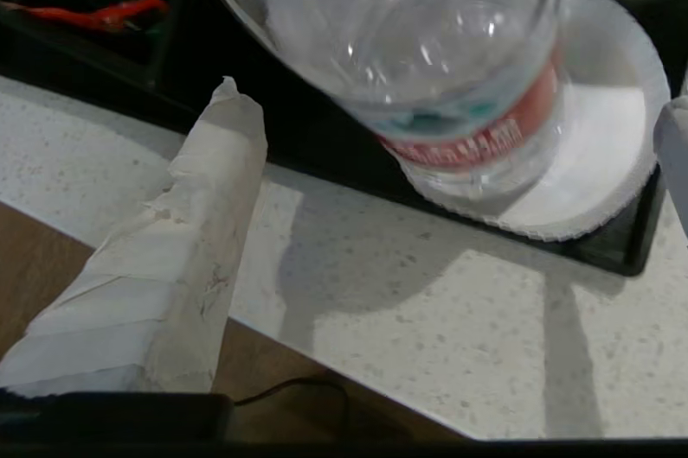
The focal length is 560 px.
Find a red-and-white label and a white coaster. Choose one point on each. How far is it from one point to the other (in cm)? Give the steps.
Red-and-white label: at (461, 153), depth ≈ 14.2 cm
White coaster: at (615, 92), depth ≈ 20.7 cm
Gap in the image plane ≈ 6.7 cm
Depth gap = 20.7 - 14.2 = 6.5 cm
Distance = sqrt(gap in the image plane^2 + depth gap^2) = sqrt(6.7^2 + 6.5^2) = 9.3 cm
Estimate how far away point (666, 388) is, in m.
0.194
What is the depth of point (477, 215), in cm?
20.8
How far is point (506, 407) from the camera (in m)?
0.207
